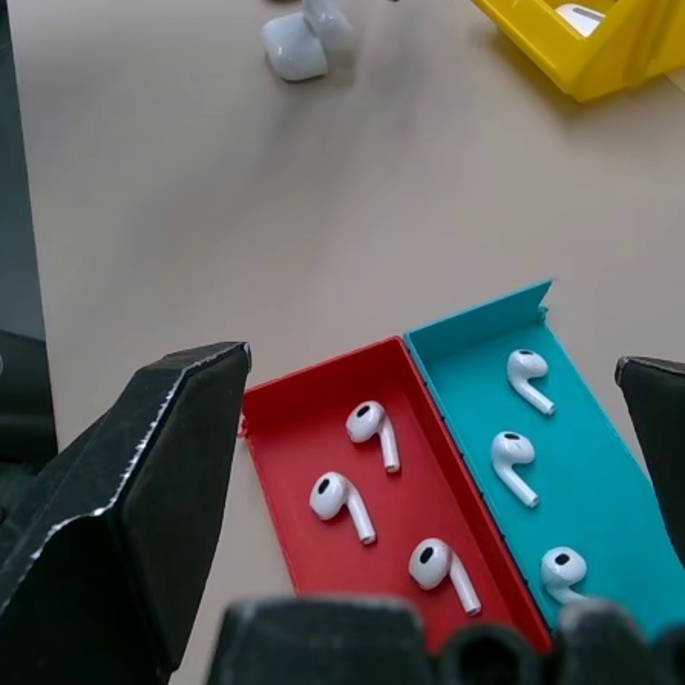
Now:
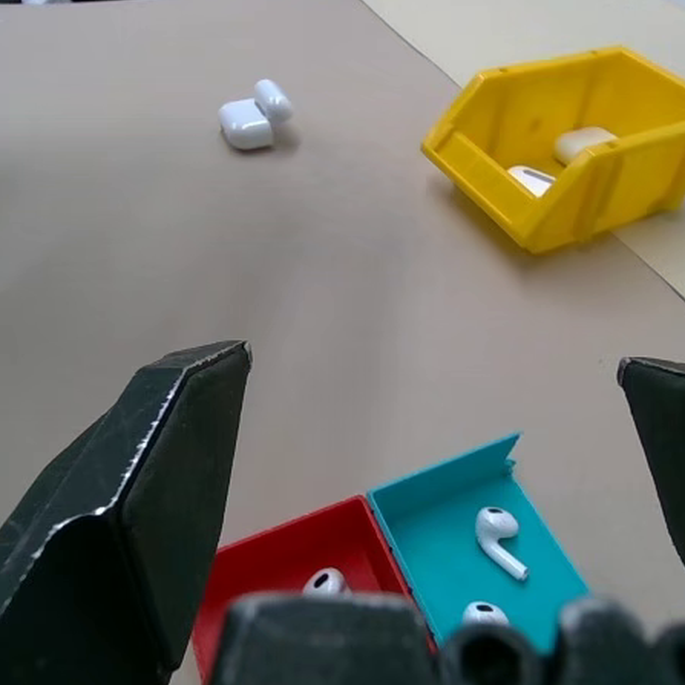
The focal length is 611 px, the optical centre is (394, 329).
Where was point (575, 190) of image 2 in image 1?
[626, 28]
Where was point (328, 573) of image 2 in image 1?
[369, 405]
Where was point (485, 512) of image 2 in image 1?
[516, 354]
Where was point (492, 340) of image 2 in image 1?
[532, 193]
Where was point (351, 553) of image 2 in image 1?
[389, 389]
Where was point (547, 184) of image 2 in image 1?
[597, 22]
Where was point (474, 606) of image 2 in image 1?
[502, 434]
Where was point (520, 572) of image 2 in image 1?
[547, 407]
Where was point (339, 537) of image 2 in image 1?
[377, 374]
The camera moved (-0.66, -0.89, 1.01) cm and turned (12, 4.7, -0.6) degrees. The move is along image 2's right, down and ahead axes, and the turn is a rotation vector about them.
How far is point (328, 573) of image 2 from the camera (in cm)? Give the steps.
Same point in image 1: (369, 405)
Lens distortion: small
With the camera's turn undone = (369, 405) rotated by (-12, -4.7, 0.6) degrees = (314, 541)
Parallax in y = 541 − 573 = -32 px
Pixels from centre = 541 − 329 = 212 px
Depth = (focal length × move down − pixels from centre × move ahead) ÷ parallax = (611 × (-0.89) − 212 × 1.01) ÷ (-32) = (-543.79 − 214.12) ÷ (-32) = -757.91 ÷ (-32) = 23.7 cm
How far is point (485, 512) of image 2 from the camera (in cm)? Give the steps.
Same point in image 1: (516, 354)
Lens distortion: small
With the camera's turn undone = (516, 354) rotated by (-12, -4.7, 0.6) degrees = (466, 485)
Parallax in y = 485 − 512 = -27 px
Pixels from centre = 485 − 329 = 156 px
Depth = (focal length × move down − pixels from centre × move ahead) ÷ parallax = (611 × (-0.89) − 156 × 1.01) ÷ (-27) = (-543.79 − 157.56) ÷ (-27) = -701.35 ÷ (-27) = 26.0 cm
